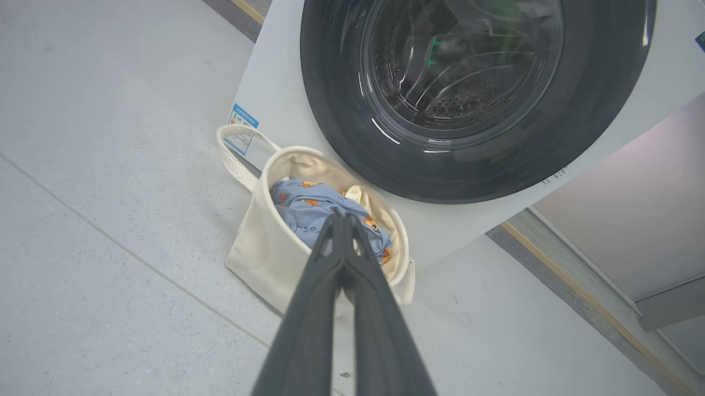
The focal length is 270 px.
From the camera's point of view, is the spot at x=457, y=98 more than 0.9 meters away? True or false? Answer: false
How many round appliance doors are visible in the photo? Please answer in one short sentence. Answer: There is one round appliance door visible.
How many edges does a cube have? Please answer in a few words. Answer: Twelve edges
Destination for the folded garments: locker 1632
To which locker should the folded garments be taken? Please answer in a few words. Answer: Locker 1632
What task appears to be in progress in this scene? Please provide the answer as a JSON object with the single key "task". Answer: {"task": "handling laundry at a washing machine"}
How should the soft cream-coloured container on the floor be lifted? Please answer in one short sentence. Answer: It should be lifted by its handles and kept upright so that its contents do not spill.
